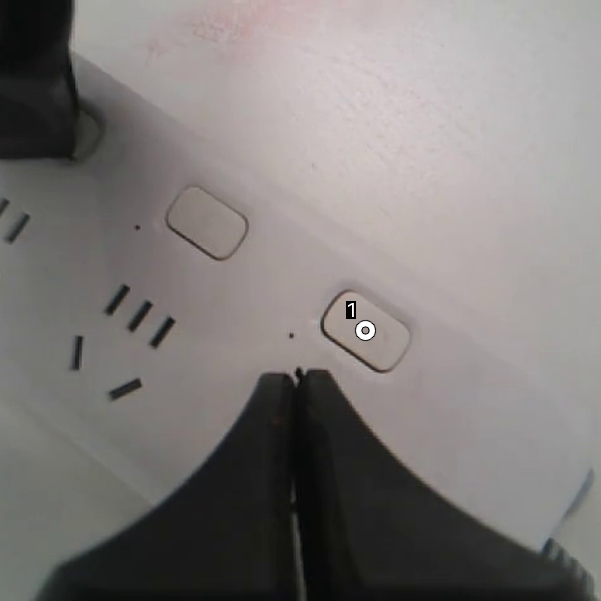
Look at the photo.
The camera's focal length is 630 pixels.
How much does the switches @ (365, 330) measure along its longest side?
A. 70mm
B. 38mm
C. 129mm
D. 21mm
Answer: D
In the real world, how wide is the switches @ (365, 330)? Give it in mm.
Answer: 13mm
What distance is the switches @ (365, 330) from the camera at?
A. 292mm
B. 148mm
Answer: B
